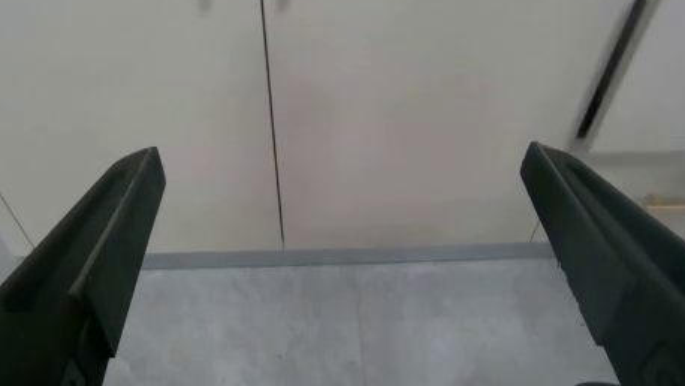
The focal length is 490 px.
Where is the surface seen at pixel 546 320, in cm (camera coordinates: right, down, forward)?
(34.6, 21.8, 84.9)

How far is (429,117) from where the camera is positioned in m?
0.64

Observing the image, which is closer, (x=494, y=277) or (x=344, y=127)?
(x=344, y=127)

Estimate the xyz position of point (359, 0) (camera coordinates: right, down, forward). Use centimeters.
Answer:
(1.8, -20.6, 51.7)

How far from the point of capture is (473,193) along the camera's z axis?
744mm

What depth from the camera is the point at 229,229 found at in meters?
0.76

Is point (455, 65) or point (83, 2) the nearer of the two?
point (83, 2)

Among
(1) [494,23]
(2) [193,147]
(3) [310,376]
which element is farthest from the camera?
(3) [310,376]

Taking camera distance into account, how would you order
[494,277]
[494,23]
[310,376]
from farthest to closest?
[494,277]
[310,376]
[494,23]

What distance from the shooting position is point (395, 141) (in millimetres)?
661

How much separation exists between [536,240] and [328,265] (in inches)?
14.34

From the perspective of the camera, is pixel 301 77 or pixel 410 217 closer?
pixel 301 77

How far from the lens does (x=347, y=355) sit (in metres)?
0.79

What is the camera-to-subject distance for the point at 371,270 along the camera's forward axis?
0.91 m

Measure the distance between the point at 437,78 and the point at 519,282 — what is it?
476mm

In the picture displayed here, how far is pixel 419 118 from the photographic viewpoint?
636 mm

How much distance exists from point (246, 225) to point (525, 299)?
0.51 meters

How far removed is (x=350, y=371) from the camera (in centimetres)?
77.6

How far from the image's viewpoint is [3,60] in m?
0.52

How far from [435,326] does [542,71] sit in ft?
1.48

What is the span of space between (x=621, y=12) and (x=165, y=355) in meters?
0.80

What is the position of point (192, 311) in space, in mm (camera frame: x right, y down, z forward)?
(-264, 208, 836)

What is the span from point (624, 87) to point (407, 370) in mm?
508
